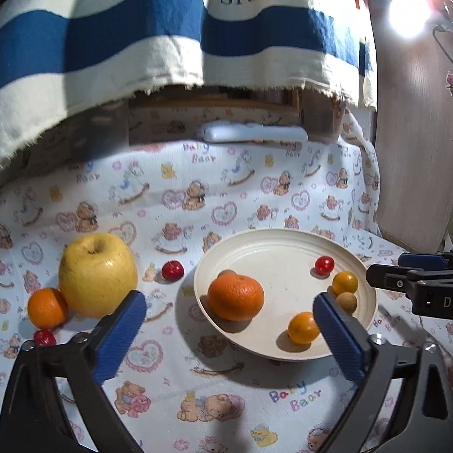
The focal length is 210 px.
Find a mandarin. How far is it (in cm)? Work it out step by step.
Pixel: (235, 298)
Endpoints: (207, 292), (263, 303)
Apparent size = sqrt((263 - 207)^2 + (303 - 292)^2) = 57 px
Physical size: about 4.9 cm
Distance from the camera = focal length * physical size / apparent size = 210 * 4.9 / 57 = 18.1 cm
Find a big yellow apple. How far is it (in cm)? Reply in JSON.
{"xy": [98, 273], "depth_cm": 16.0}
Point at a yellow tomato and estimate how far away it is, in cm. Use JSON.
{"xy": [303, 331], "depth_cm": 15.0}
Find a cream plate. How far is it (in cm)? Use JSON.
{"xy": [278, 257], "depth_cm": 26.9}
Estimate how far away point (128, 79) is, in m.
0.128
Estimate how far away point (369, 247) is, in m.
0.344
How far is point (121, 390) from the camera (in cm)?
12.1
